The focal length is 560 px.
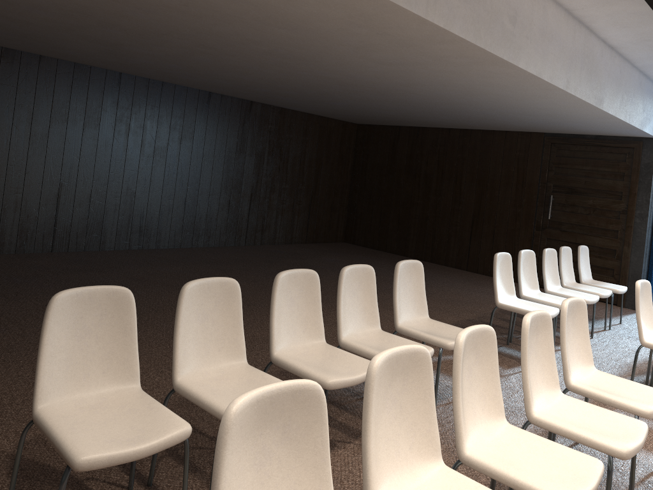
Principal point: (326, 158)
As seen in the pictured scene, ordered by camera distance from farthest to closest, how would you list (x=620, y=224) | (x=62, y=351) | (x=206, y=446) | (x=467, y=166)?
(x=467, y=166), (x=620, y=224), (x=206, y=446), (x=62, y=351)

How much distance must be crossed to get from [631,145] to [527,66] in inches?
181

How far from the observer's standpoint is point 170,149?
8344 millimetres

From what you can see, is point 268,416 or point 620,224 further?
point 620,224

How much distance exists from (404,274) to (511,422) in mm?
1164

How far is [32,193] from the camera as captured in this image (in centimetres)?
695

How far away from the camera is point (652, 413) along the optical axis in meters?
2.84

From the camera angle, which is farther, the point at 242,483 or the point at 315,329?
the point at 315,329

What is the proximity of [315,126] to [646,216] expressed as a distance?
18.5 ft

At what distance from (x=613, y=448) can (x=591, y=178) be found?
22.2 feet

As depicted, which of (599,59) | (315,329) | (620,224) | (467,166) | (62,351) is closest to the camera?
(62,351)

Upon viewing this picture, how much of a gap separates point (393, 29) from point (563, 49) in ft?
7.08

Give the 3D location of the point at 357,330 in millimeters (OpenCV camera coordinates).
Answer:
(198, 1096, 3572)

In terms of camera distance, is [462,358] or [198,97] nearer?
[462,358]

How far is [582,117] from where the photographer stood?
678cm

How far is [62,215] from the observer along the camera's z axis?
7247mm

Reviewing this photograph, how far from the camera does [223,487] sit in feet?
4.46

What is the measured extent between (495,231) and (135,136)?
593cm

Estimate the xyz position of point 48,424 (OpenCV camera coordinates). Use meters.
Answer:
(-1.00, 0.96, 2.01)

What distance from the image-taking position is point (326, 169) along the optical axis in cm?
1095

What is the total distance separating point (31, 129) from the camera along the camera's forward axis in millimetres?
6885

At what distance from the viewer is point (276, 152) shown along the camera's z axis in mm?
9929

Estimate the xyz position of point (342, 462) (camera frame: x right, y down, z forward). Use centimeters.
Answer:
(8, 157, 288)
